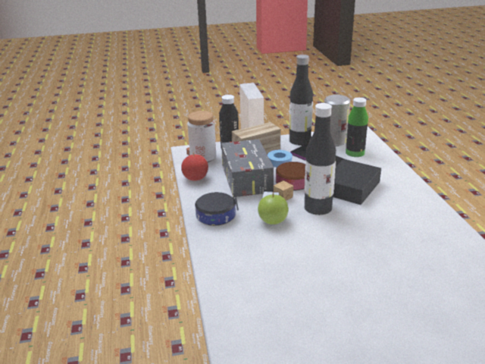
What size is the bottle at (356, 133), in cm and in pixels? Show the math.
Actual span ≈ 15.0 cm
Opposite edges: (355, 156), (359, 97)
Span in the image = √((359 − 355)² + (156 − 97)²) = 59 px
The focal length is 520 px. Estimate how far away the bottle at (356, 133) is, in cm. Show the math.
Distance = focal length × actual span ÷ span in the image = 520 × 15.0 ÷ 59 = 132.2 cm
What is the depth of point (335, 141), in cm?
136.5
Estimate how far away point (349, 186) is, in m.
1.12
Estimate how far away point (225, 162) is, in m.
1.22
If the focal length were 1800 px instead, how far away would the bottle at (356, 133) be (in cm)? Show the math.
Distance = focal length × actual span ÷ span in the image = 1800 × 15.0 ÷ 59 = 457.6 cm
